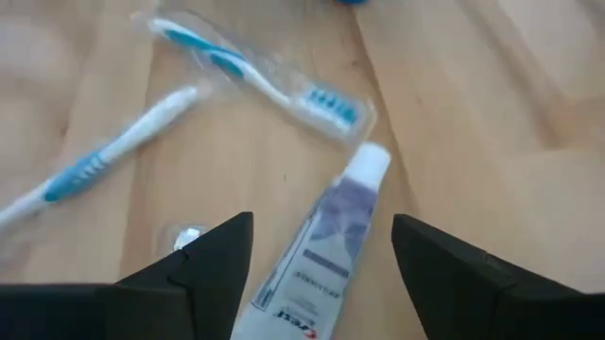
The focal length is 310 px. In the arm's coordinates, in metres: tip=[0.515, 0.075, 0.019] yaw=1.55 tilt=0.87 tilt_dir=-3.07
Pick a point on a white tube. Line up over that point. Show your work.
White tube: at (321, 255)
Going straight down, the gripper lands at: (330, 234)
Gap right in the picture ≈ -0.004 m
Gap up in the picture ≈ -0.007 m
Picture right, in the arm's axes = (cos(yaw), sin(yaw)) = (cos(1.55), sin(1.55)) = (0.021, 1.000)
Picture up, in the arm's axes = (-sin(yaw), cos(yaw)) = (-1.000, 0.021)
Move = gap right × picture right + gap up × picture up = -0.004 × (0.021, 1.000) + (-0.007) × (-1.000, 0.021) = (0.007, -0.004) m
Target = tip + move = (0.515, 0.075) + (0.007, -0.004) = (0.522, 0.071) m
Length of the move = √(0.007² + (-0.004)²) = 0.008 m
Lined up before the move (within 0.02 m)? 0.008 < 0.02, so yes
